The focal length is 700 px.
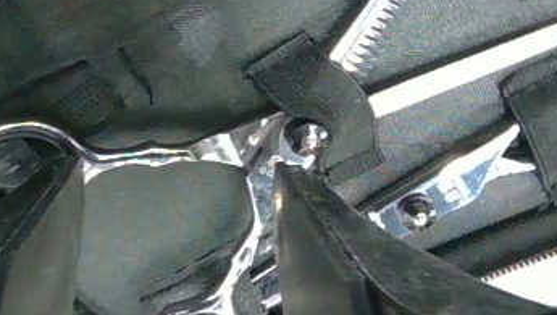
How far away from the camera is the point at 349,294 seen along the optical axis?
7.8 centimetres

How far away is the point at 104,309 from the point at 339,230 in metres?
0.103

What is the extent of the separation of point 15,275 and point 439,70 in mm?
109

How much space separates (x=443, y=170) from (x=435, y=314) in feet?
0.368

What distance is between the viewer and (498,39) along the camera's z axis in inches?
6.39

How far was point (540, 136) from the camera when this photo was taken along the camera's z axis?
0.178m

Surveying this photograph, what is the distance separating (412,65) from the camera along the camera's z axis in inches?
6.34

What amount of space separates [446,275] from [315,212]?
0.026m

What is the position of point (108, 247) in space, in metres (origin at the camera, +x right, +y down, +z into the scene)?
(-0.042, 0.022, 0.172)

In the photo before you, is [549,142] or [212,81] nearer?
[212,81]

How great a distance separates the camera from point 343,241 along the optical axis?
98 millimetres

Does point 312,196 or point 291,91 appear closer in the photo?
point 312,196

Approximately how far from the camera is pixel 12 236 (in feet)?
0.310

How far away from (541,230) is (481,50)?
5.9cm

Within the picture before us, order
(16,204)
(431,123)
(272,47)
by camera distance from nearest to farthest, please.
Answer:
(16,204), (272,47), (431,123)

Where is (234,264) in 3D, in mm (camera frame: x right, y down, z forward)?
(-12, 26, 179)

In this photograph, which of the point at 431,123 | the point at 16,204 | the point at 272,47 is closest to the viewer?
the point at 16,204

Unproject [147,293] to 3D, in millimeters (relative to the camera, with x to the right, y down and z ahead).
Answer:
(-35, 35, 184)

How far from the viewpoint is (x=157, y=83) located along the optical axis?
0.486 ft

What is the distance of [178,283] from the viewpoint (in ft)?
0.604

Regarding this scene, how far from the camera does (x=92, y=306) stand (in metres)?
0.184

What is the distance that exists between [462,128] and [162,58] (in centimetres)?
7.6

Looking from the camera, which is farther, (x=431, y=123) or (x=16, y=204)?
(x=431, y=123)
